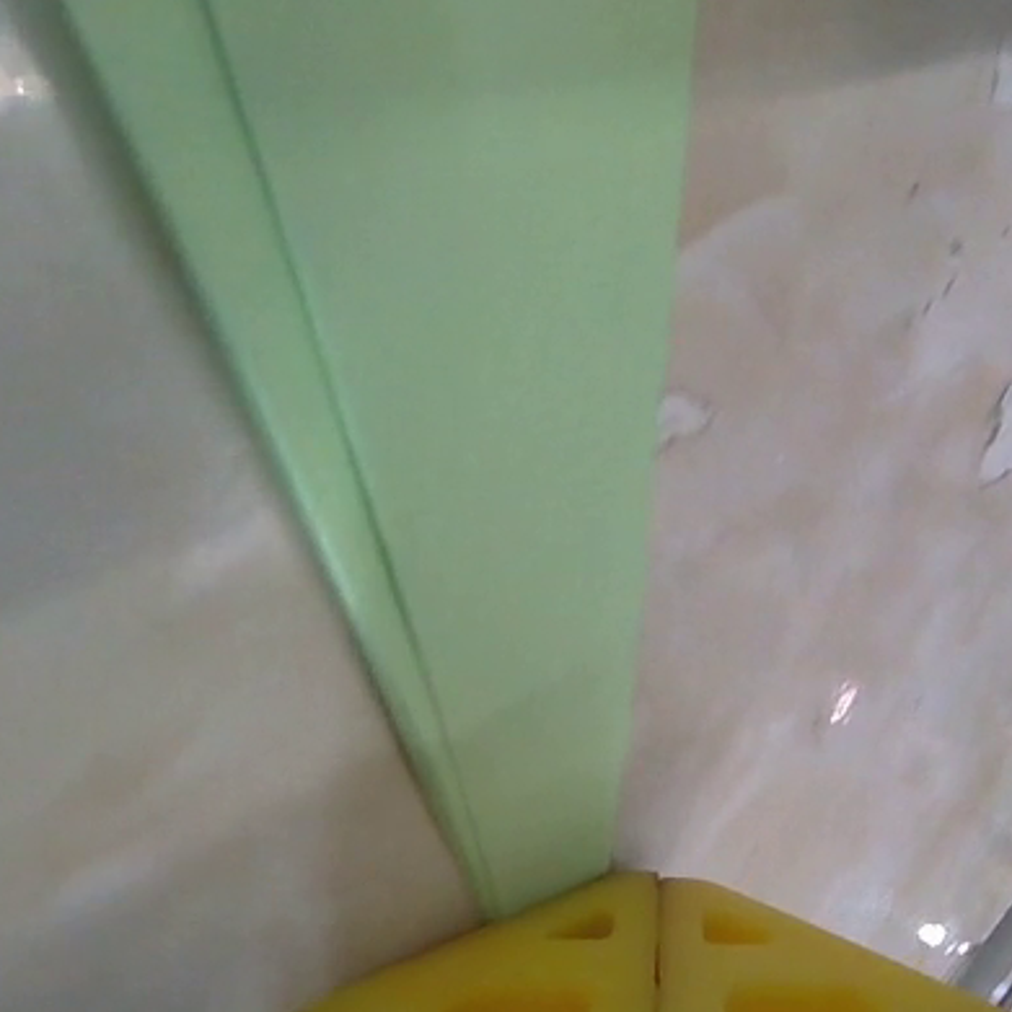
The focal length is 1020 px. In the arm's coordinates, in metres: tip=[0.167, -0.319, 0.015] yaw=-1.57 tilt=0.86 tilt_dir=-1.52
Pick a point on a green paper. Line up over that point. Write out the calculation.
Green paper: pixel (410, 138)
Going straight down, the gripper lands at: (633, 917)
Offset right in the picture ≈ -0.018 m
Offset up in the picture ≈ 0.068 m
Picture right, in the arm's axes = (cos(yaw), sin(yaw)) = (cos(-1.57), sin(-1.57)) = (0.001, -1.000)
Picture up, in the arm's axes = (-sin(yaw), cos(yaw)) = (1.000, 0.001)
Move = offset right × picture right + offset up × picture up = -0.018 × (0.001, -1.000) + 0.068 × (1.000, 0.001) = (0.068, 0.018) m
Goal = tip + move = (0.167, -0.319) + (0.068, 0.018) = (0.235, -0.301) m
Length of the move = √(0.068² + 0.018²) = 0.070 m
Lined up already (within 0.02 m)? 0.070 ≥ 0.02, so no
